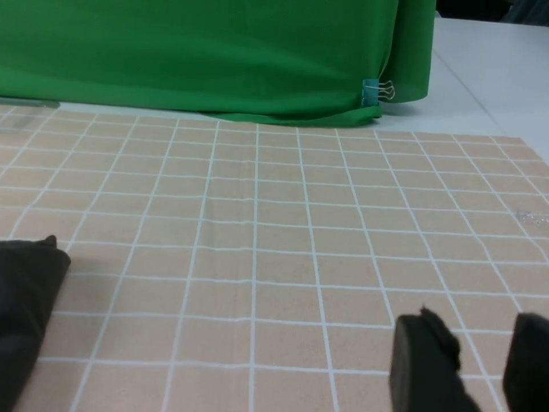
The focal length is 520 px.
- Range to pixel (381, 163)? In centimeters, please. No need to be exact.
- 55 centimeters
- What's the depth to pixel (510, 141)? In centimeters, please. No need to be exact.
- 62 centimeters
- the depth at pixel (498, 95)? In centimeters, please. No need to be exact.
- 76 centimeters
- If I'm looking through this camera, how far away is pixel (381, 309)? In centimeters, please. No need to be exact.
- 35 centimeters
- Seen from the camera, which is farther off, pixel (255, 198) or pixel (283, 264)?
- pixel (255, 198)
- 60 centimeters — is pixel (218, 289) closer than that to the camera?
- yes
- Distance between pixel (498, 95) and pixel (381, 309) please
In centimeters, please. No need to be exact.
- 53 centimeters
